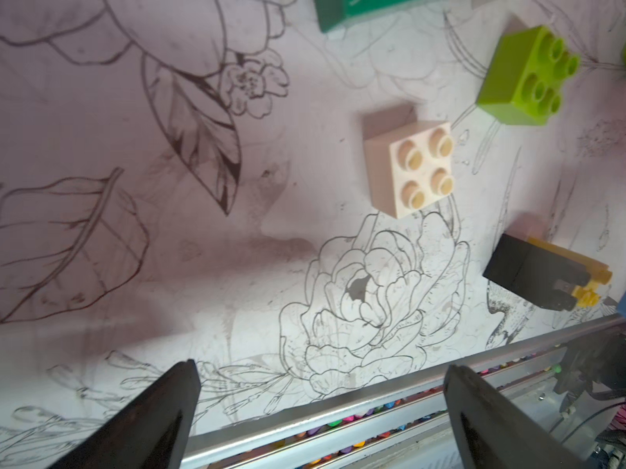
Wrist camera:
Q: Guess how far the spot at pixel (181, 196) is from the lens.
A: Close to 9.8 cm.
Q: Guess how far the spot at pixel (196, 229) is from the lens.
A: Close to 10.4 cm.
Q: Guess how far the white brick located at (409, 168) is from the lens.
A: Close to 10.2 cm.
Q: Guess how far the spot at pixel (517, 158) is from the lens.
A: Close to 15.9 cm.
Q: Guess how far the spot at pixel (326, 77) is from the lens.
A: Close to 10.2 cm.
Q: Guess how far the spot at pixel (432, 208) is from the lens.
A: Close to 14.6 cm.
